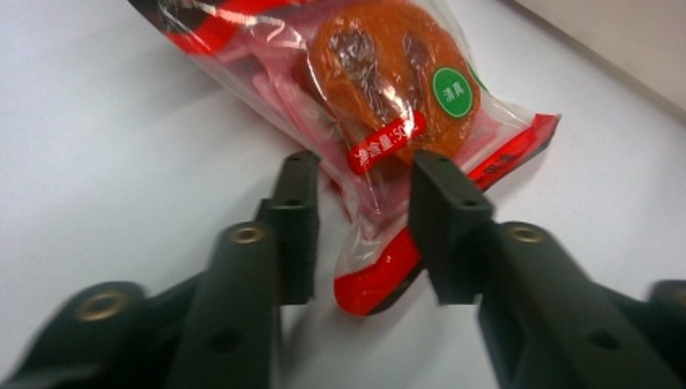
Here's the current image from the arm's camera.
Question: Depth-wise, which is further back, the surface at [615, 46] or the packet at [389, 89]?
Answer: the surface at [615, 46]

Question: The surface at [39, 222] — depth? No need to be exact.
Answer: 9 centimeters

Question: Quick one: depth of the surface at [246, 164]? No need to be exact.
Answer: 11 centimeters

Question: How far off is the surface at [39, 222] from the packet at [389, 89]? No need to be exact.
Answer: 10 centimeters

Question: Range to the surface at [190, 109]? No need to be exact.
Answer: 12 centimeters

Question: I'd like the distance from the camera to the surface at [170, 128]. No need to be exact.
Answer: 11 centimeters

